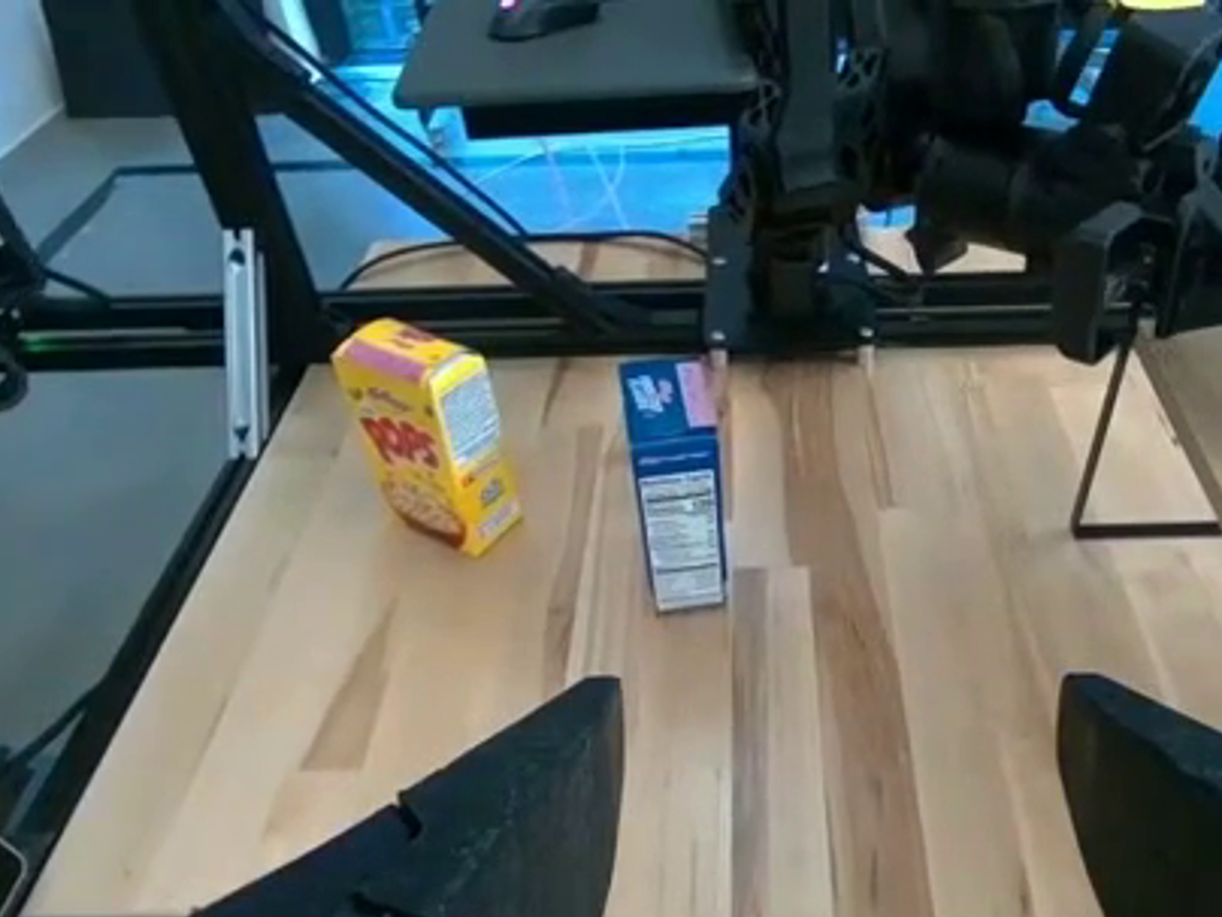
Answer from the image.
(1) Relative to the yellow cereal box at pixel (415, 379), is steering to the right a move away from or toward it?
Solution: away from
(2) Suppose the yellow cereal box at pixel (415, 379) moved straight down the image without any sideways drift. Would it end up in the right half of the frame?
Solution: no
